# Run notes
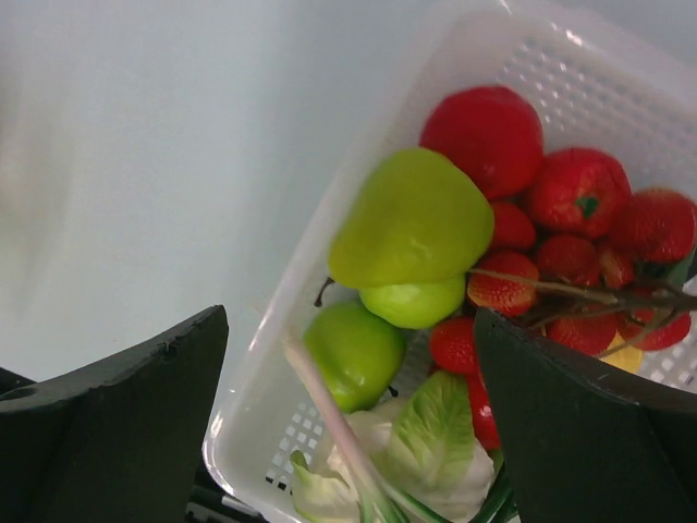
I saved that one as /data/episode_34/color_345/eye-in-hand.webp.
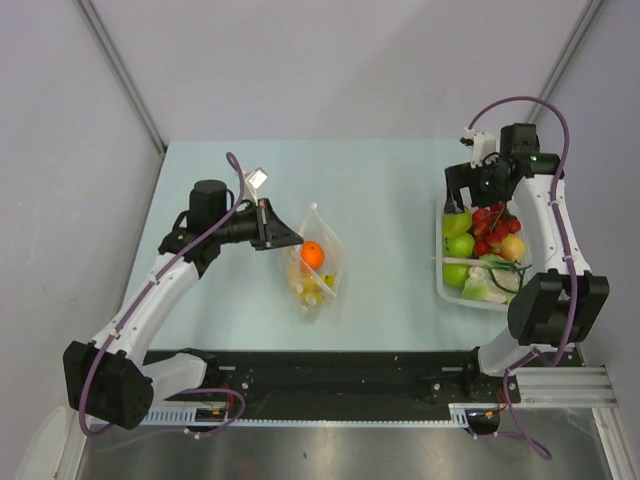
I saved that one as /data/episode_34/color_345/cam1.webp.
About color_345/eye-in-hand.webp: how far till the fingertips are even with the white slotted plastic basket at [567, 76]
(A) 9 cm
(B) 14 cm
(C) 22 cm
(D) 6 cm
B
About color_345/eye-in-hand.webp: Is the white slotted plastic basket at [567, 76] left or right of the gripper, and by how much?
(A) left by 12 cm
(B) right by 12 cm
B
